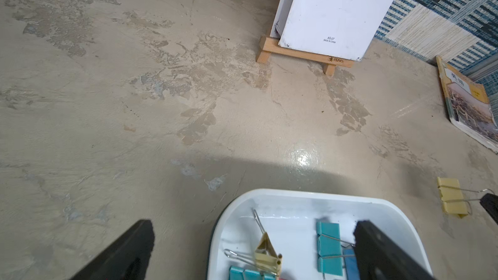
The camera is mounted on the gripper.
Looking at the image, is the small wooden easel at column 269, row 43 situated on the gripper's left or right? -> right
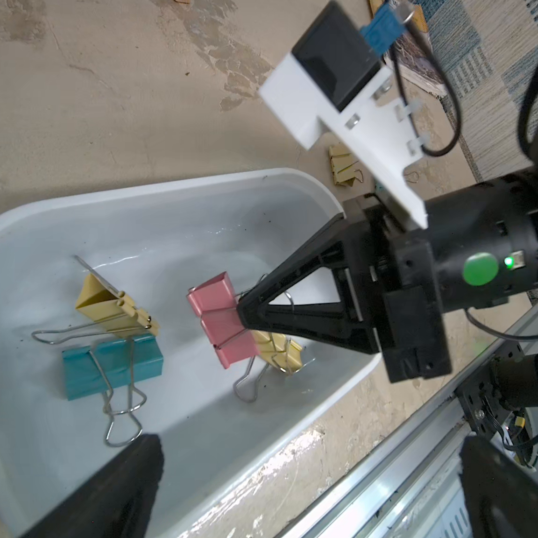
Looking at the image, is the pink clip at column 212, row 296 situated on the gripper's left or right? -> left
